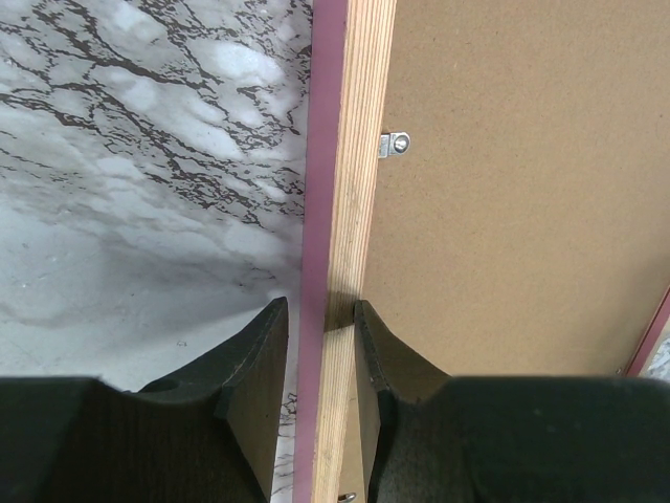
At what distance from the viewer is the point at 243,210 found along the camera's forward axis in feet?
0.441

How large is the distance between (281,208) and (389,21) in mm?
65

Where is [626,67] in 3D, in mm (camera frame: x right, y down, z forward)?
(128, -84, 181)

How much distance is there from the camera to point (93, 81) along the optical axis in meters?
0.101

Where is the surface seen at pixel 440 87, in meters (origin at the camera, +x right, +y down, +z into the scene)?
(0.035, -0.059, 0.142)

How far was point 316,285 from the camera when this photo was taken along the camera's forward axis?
14.9cm

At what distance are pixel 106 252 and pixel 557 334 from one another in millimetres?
257

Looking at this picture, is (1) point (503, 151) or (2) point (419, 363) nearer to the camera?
(2) point (419, 363)

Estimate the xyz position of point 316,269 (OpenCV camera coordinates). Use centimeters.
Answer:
(-0.8, 0.5, 14.6)

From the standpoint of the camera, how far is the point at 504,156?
0.557 feet

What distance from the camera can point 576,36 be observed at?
159 mm

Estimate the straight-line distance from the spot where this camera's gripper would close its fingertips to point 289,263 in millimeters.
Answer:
20

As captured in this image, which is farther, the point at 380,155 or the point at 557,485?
the point at 380,155

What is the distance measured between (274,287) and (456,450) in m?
0.126

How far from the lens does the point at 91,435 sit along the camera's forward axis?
0.035 m

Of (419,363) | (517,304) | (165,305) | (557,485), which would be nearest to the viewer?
(557,485)

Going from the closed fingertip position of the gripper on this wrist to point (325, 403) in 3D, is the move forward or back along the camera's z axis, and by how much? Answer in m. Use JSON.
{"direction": "forward", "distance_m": 0.024}

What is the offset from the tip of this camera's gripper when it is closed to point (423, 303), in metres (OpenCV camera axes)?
(0.045, 0.003, 0.039)

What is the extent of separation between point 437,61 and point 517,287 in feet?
0.428

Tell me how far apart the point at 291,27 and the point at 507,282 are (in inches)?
6.23

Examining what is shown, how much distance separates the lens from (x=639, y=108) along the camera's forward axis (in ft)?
0.648

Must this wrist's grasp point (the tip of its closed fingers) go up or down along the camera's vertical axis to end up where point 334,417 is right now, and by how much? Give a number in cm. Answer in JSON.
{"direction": "down", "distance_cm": 5.2}

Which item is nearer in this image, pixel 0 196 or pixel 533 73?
pixel 0 196

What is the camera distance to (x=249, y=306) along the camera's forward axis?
0.497 feet

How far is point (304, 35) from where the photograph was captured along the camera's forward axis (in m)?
0.120

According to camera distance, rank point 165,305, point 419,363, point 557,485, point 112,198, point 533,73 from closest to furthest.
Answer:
point 557,485
point 419,363
point 112,198
point 165,305
point 533,73

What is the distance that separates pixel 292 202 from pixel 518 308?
0.493 feet
